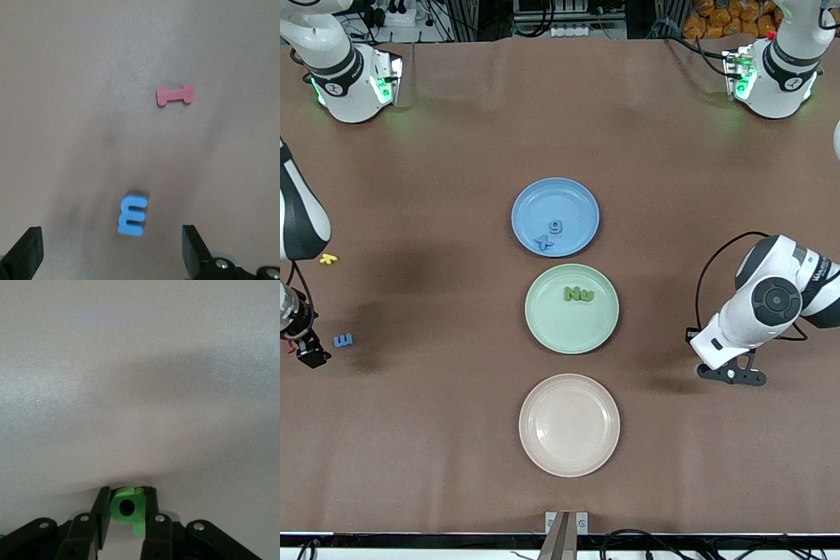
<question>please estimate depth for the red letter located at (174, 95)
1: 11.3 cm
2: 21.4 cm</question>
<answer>2</answer>
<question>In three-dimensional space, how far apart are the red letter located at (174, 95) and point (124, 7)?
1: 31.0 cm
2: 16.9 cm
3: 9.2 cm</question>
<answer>3</answer>
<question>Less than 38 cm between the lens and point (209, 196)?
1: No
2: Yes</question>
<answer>2</answer>
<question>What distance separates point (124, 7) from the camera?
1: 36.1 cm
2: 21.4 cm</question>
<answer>2</answer>
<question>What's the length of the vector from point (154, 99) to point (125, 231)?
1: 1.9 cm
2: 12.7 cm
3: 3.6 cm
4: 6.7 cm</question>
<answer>2</answer>
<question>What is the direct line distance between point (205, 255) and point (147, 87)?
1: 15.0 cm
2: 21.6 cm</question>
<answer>1</answer>
